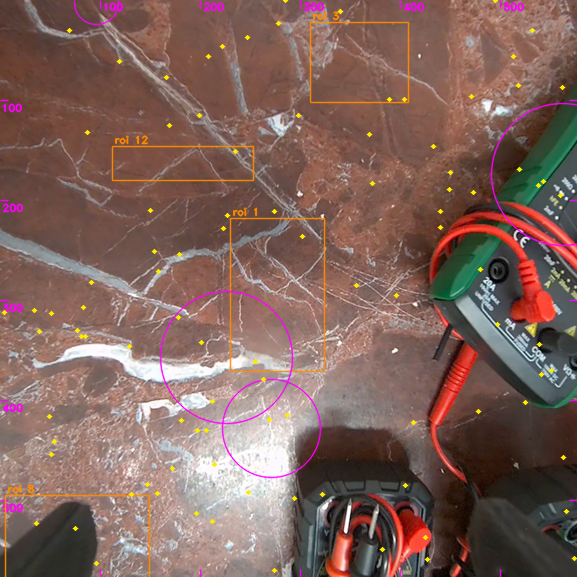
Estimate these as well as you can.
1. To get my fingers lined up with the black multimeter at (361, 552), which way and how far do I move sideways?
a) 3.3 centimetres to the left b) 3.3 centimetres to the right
b) 3.3 centimetres to the right
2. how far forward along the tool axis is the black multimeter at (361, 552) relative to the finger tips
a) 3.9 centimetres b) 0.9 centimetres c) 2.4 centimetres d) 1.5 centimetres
a) 3.9 centimetres
